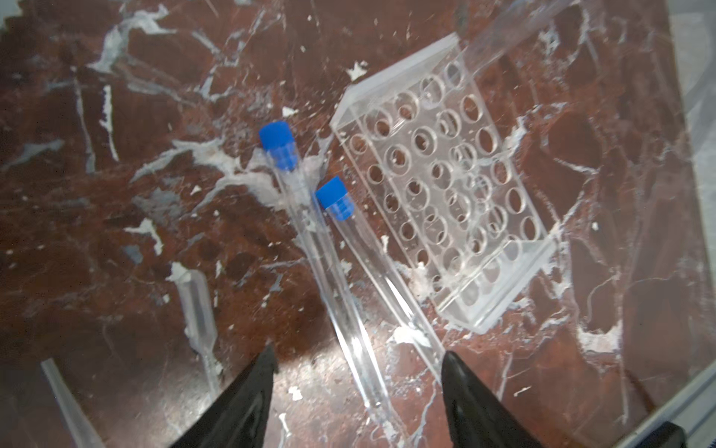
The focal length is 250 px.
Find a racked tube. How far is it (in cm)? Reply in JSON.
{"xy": [277, 139], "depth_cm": 12.4}
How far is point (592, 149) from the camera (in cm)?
23.0
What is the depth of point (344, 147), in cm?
14.9
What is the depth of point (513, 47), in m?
0.201
